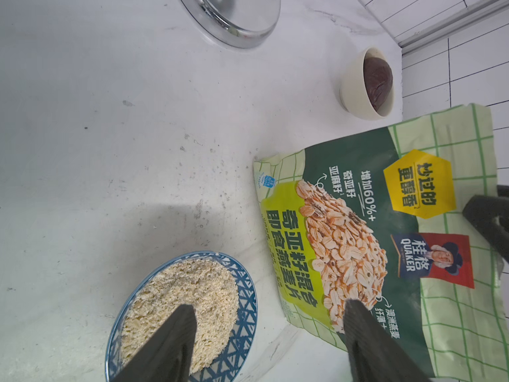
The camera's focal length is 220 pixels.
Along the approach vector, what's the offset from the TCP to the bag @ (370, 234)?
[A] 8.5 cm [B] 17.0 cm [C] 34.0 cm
A
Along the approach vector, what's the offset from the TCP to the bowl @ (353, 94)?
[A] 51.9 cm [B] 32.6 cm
B
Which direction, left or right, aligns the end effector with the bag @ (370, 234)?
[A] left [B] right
B
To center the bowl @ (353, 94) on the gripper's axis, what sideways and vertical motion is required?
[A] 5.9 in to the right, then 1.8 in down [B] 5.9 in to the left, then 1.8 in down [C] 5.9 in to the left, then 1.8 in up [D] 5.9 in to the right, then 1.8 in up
D
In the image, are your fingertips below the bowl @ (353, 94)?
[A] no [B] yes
B
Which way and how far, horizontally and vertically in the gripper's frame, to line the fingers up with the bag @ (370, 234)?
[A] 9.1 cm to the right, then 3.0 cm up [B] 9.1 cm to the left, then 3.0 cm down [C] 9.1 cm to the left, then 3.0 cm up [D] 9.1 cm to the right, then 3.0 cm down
D
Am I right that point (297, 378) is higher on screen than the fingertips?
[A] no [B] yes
A
